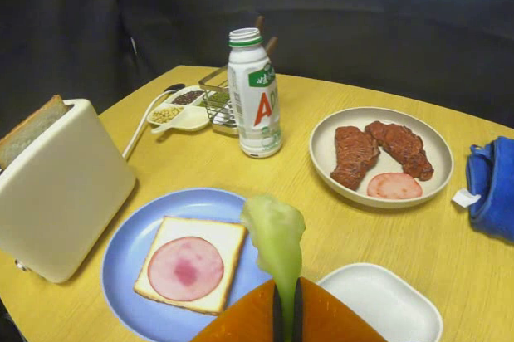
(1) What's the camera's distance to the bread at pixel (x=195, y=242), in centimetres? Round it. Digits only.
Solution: 25
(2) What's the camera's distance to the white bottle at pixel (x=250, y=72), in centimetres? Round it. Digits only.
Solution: 30
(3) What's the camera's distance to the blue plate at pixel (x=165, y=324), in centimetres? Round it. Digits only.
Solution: 20
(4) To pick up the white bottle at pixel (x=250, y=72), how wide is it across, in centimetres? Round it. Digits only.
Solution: 6
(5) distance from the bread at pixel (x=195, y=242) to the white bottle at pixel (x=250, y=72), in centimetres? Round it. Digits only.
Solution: 23
